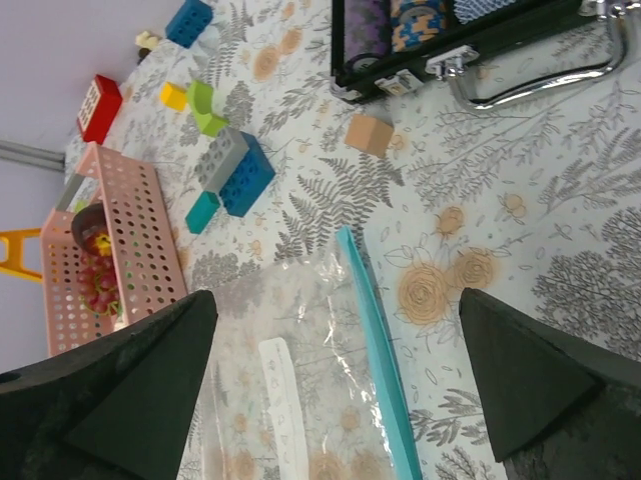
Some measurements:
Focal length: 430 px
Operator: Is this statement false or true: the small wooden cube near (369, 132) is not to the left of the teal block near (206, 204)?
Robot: true
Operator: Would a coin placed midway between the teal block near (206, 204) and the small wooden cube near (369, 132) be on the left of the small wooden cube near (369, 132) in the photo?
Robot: yes
